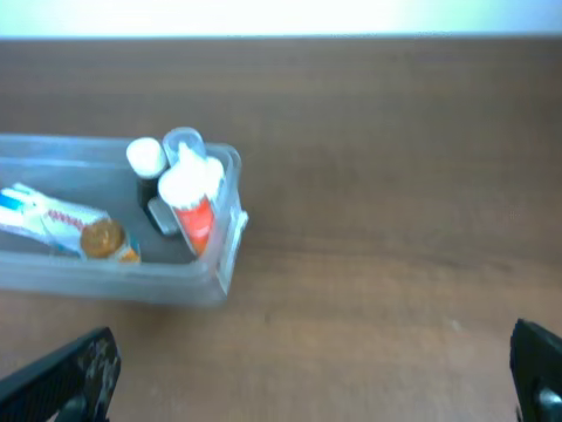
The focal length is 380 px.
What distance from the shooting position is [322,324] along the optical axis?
35.6cm

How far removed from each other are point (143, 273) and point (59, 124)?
1.224ft

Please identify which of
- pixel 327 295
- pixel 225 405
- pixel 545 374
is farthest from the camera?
pixel 327 295

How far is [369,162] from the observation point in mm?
464

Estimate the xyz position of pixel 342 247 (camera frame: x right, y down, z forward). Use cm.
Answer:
(6.5, 3.9, 40.0)

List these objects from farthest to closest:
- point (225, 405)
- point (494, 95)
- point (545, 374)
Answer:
point (494, 95), point (225, 405), point (545, 374)

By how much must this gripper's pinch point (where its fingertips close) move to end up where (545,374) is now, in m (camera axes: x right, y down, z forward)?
(0.050, -0.001, -0.020)

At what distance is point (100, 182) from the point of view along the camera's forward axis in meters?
0.424

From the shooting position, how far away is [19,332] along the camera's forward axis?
38.0 centimetres

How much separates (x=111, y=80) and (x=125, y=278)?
412mm

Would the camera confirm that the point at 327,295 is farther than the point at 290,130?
No

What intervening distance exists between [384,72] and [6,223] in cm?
52.1

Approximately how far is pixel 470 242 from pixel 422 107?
213 mm

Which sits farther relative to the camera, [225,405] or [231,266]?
[231,266]

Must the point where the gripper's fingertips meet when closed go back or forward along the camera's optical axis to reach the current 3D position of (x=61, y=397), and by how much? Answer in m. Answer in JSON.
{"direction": "back", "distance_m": 0.025}

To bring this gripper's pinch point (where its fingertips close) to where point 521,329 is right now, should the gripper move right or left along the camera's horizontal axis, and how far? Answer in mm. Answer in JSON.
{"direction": "right", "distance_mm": 51}

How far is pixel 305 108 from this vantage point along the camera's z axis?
1.740 ft

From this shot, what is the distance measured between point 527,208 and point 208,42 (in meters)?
0.539

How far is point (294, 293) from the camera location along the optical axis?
37.7 cm

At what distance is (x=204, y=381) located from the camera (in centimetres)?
33.8

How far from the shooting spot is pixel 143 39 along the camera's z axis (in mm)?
666

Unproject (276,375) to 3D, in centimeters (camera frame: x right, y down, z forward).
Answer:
(-0.3, 14.5, 33.5)

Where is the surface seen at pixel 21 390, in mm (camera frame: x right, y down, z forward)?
(-44, 31, 67)

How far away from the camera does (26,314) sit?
39.1cm

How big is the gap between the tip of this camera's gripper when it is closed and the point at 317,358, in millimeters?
265

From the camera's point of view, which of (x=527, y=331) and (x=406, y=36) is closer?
(x=527, y=331)

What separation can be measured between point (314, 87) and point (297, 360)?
0.382 metres
